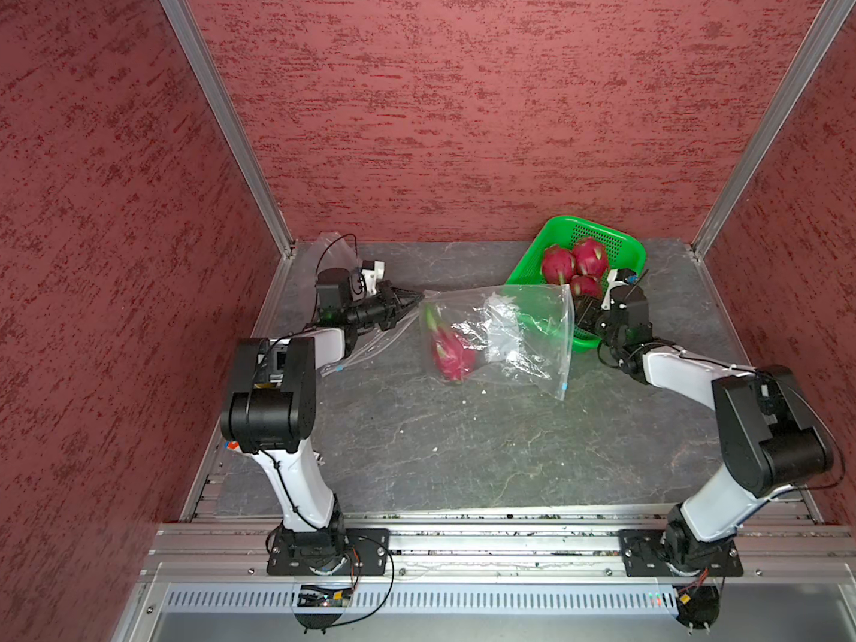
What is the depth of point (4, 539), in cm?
52.0
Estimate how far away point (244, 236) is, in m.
1.063
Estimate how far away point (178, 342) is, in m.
0.822
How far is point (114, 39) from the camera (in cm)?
67.6
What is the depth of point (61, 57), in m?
0.586
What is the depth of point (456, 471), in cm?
84.9
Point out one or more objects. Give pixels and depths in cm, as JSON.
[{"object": "aluminium rail frame", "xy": [827, 569], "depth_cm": 74.8}]
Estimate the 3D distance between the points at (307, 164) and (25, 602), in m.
0.882
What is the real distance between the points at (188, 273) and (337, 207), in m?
0.418
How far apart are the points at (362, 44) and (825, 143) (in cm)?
91.8
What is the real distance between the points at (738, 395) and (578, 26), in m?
0.701
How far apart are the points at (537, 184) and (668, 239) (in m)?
0.447
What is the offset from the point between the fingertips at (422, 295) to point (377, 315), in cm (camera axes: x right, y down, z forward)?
-8.0, 3.9, -7.6
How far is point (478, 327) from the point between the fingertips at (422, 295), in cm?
15.0
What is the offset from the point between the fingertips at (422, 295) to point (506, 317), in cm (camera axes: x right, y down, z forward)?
17.5, 4.2, -8.2
